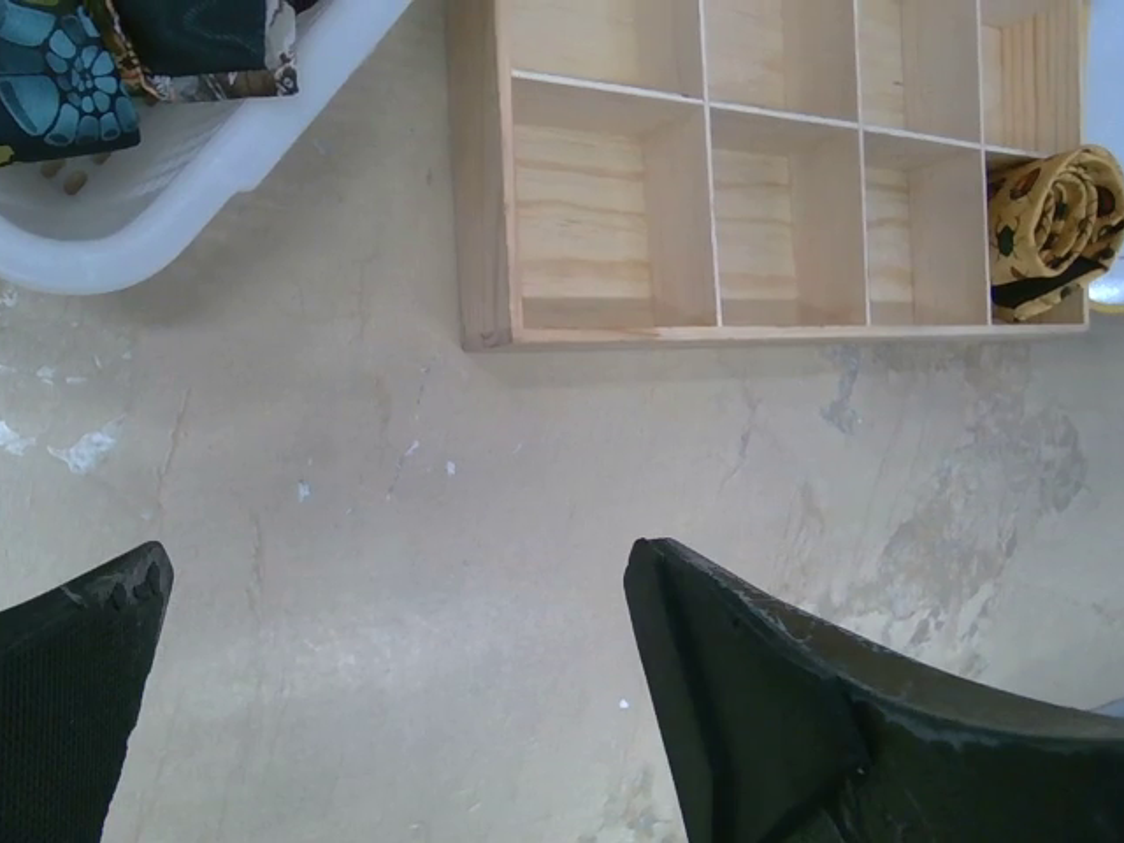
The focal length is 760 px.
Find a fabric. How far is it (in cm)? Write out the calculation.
Position in the image: (1058, 197)
Edge pixels: (1057, 156), (1061, 301)
Size in pixels = √((1061 − 1057)² + (301 − 156)²) = 145 px
True size ≈ 8.7 cm
Depth = focal length × true size ÷ size in pixels = 760 × 8.7 ÷ 145 = 45.6 cm
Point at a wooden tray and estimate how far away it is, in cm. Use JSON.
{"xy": [754, 165], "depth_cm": 43.3}
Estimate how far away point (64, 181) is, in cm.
27.1
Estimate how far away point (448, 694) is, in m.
0.360
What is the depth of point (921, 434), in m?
0.504
